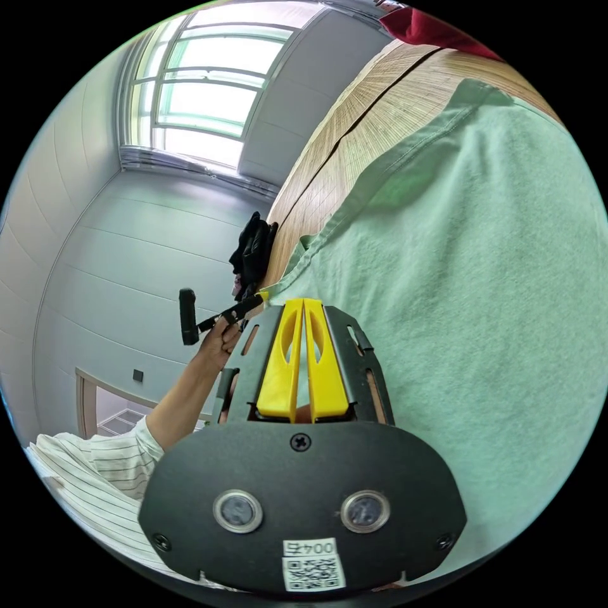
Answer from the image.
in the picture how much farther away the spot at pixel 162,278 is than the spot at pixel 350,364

Around 164.6 centimetres

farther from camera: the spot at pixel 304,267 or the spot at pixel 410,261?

The spot at pixel 304,267

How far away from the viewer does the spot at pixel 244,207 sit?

Around 234.6 centimetres

